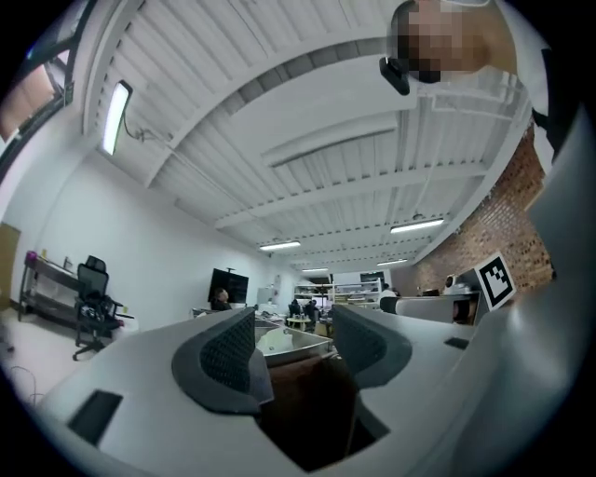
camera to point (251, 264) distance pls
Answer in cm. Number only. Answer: 457
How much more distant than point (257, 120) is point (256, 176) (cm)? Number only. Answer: 104
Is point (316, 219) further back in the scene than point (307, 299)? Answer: No.
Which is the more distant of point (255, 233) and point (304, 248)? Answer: point (304, 248)
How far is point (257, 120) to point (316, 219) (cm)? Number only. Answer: 240
